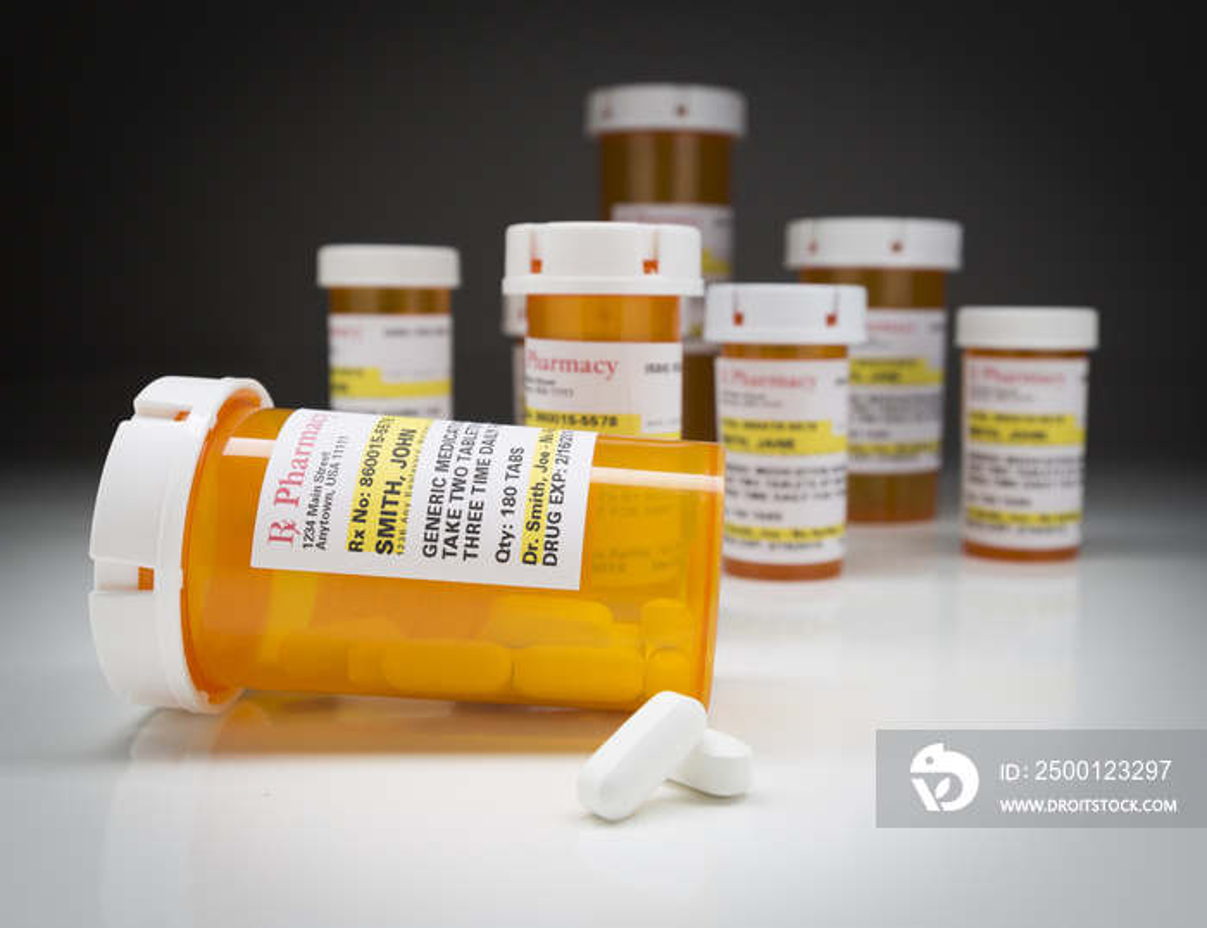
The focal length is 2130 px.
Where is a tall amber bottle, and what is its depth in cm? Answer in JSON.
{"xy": [676, 190], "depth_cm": 47.5}
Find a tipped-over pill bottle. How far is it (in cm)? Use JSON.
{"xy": [390, 554], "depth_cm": 28.6}
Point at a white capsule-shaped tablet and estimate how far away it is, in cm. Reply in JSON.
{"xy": [640, 754], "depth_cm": 26.7}
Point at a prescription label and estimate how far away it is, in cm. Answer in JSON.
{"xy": [425, 499], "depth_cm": 28.9}
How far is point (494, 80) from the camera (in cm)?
64.3
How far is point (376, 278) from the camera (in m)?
0.450
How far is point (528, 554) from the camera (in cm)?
28.7
